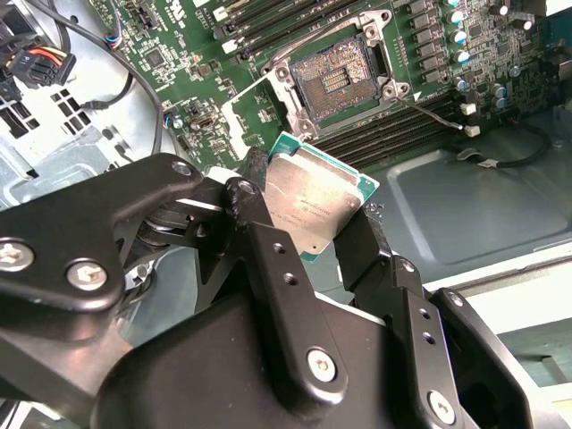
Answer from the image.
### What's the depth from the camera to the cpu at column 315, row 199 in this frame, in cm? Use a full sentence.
In this image, the depth of the cpu at column 315, row 199 is roughly 14.2 cm.

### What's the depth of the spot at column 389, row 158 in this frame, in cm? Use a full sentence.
In this image, the depth of the spot at column 389, row 158 is roughly 31.3 cm.

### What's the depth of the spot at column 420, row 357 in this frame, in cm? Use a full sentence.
In this image, the depth of the spot at column 420, row 357 is roughly 7.9 cm.

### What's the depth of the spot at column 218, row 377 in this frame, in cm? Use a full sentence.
In this image, the depth of the spot at column 218, row 377 is roughly 6.1 cm.

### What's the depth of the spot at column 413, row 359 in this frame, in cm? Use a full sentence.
In this image, the depth of the spot at column 413, row 359 is roughly 7.8 cm.

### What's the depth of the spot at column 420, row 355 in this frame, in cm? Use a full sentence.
In this image, the depth of the spot at column 420, row 355 is roughly 8.0 cm.

